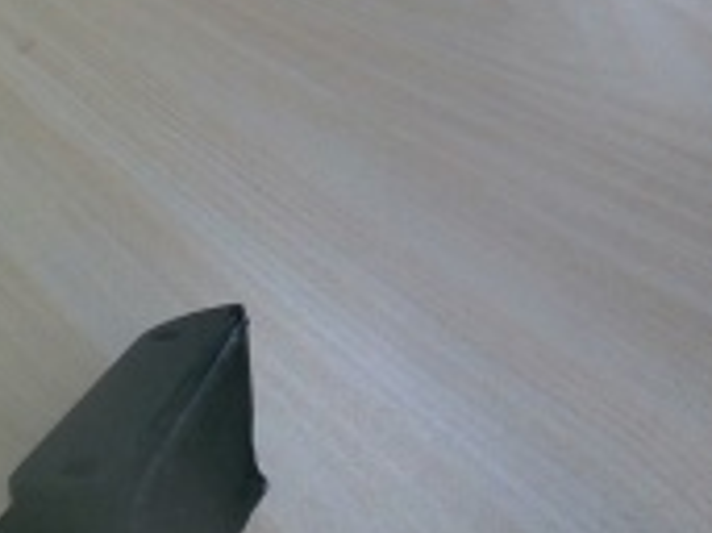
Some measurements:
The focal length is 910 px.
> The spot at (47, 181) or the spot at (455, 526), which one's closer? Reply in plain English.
It looks like the spot at (455, 526) is nearer.
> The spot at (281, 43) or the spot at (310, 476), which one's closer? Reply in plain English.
It looks like the spot at (310, 476) is nearer.
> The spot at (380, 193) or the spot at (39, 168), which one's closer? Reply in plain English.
It looks like the spot at (380, 193) is nearer.
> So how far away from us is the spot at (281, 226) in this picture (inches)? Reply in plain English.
Around 8.1 in.
